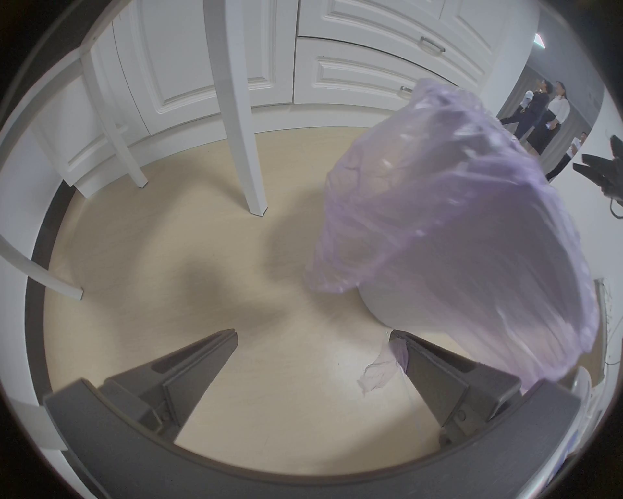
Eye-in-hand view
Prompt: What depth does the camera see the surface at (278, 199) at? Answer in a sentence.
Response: Along the camera's viewing axis, the surface at (278, 199) is 31.8cm out.

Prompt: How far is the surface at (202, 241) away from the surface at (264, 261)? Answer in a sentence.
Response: The direct distance between the surface at (202, 241) and the surface at (264, 261) works out to 12.3cm.

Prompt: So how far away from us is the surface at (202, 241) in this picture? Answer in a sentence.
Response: By my estimate, the surface at (202, 241) is 26.5cm from the camera.

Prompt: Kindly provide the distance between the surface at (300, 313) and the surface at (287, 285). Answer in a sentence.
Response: The direct distance between the surface at (300, 313) and the surface at (287, 285) works out to 4.6cm.

